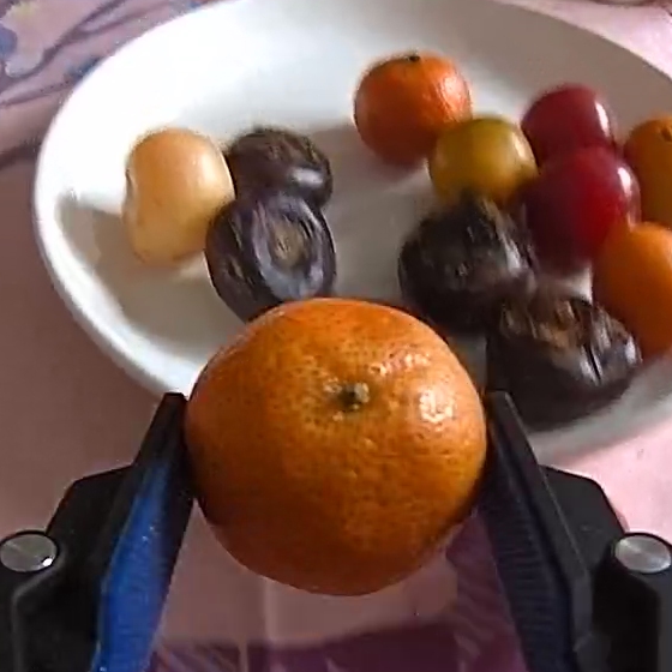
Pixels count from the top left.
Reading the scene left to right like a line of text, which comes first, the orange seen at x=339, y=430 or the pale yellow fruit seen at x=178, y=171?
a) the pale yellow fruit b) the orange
a
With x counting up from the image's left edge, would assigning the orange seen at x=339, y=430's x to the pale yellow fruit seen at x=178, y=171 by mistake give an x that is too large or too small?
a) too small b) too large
b
